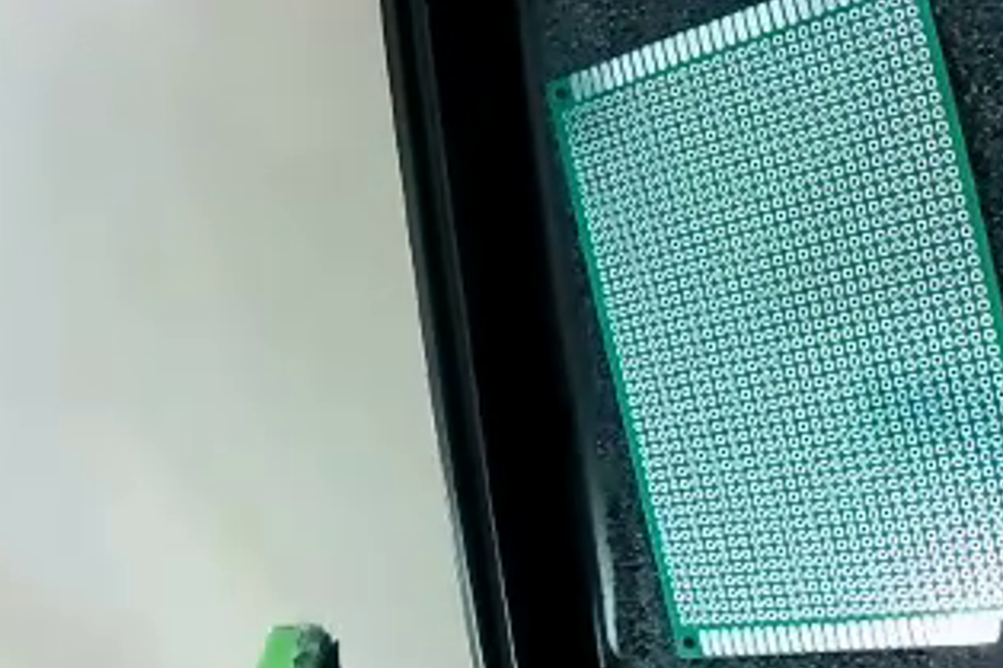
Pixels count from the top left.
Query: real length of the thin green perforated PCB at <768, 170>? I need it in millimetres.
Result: ~120 millimetres.
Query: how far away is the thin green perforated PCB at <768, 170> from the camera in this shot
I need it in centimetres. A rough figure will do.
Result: ~21 centimetres.
